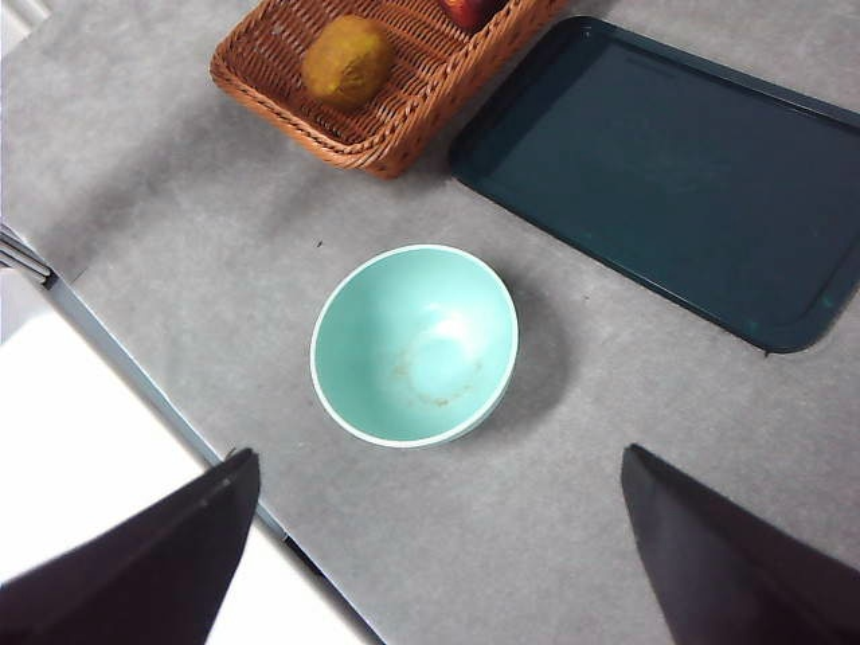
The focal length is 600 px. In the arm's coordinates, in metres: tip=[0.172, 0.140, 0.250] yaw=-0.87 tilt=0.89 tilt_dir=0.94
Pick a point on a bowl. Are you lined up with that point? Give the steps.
Bowl: pixel (414, 344)
Spot straight below the gripper: (564, 575)
Offset right in the picture ~ -0.082 m
Offset up in the picture ~ 0.139 m
Picture right, in the arm's axes = (cos(yaw), sin(yaw)) = (cos(-0.87), sin(-0.87)) = (0.645, -0.764)
Picture up, in the arm's axes = (-sin(yaw), cos(yaw)) = (0.764, 0.645)
Move = offset right * picture right + offset up * picture up = -0.082 * (0.645, -0.764) + 0.139 * (0.764, 0.645) = (0.053, 0.152) m
Goal = tip + move = (0.172, 0.140) + (0.053, 0.152) = (0.225, 0.292) m
Distance to move = sqrt(0.053**2 + 0.152**2) = 0.161 m
Lined up (within 0.02 m)? 0.161 >= 0.02, so no
